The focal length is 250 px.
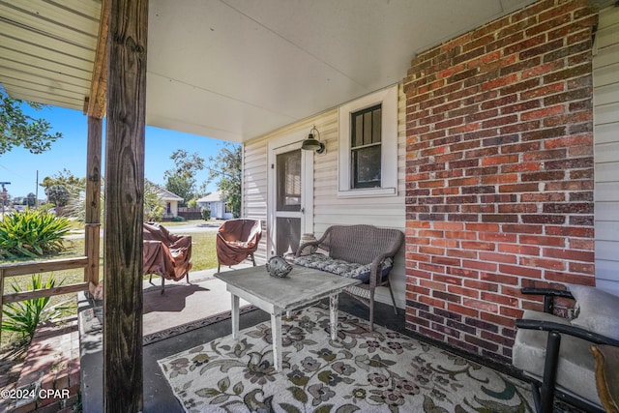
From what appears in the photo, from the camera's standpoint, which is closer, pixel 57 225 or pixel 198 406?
pixel 198 406

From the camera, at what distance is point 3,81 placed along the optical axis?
272cm

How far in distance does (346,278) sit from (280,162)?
307 centimetres

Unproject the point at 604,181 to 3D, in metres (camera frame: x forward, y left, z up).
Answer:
(1.71, -2.00, 0.17)

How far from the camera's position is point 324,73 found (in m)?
2.70

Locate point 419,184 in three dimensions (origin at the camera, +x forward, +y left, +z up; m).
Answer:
(2.34, -1.02, 0.21)

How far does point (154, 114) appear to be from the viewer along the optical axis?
153 inches

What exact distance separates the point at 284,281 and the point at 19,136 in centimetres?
593

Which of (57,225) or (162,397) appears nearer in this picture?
(162,397)

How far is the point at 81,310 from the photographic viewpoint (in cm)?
284

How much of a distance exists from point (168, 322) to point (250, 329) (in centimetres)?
88

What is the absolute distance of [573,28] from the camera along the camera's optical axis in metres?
1.59

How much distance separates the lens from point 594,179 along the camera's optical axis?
161 centimetres

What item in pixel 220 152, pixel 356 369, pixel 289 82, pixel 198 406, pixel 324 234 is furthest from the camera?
pixel 220 152

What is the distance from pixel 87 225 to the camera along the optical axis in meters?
3.33

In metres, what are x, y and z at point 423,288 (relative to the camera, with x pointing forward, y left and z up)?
(2.30, -1.04, -0.75)

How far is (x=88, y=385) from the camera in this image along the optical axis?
163 cm

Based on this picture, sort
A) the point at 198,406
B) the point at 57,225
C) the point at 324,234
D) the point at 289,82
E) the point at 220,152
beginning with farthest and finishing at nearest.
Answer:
1. the point at 220,152
2. the point at 57,225
3. the point at 324,234
4. the point at 289,82
5. the point at 198,406

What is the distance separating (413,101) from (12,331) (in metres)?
4.46

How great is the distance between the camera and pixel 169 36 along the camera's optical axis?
6.84 ft

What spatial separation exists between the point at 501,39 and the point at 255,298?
8.71ft

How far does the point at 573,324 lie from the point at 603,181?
1089mm
